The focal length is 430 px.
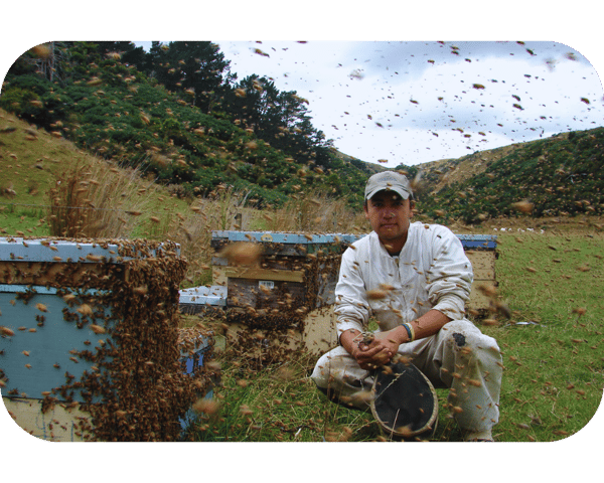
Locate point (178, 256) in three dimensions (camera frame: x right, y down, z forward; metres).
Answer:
(-0.75, 0.09, 2.60)

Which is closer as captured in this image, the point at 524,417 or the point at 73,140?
the point at 524,417

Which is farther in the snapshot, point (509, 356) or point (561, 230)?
point (561, 230)

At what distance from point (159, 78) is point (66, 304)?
15629 millimetres

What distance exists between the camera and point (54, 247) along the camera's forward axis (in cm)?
211

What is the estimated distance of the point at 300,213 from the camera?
691cm

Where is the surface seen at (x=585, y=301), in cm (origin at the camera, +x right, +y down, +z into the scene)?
(430, 91, 652)

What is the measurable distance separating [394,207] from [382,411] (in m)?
1.32

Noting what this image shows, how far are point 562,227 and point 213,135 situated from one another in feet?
39.6

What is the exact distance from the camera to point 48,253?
83.6 inches

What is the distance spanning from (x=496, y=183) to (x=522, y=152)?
727 centimetres

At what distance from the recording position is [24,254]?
2125 mm

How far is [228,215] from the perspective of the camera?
7246 mm

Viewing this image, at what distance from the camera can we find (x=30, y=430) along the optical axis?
2230 millimetres

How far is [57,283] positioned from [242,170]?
1126cm

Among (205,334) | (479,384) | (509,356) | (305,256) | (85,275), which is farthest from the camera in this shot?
(509,356)

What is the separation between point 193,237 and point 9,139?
268 inches

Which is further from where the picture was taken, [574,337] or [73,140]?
[73,140]

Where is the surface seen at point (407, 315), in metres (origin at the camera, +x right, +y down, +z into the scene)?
(0.72, 0.50, 2.93)

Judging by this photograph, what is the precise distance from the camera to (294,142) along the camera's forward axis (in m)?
12.2

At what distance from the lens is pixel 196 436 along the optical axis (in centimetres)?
280

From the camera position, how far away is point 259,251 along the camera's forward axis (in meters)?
3.75

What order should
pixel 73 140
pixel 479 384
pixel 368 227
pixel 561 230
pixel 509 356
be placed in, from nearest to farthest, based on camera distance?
pixel 479 384
pixel 509 356
pixel 561 230
pixel 368 227
pixel 73 140
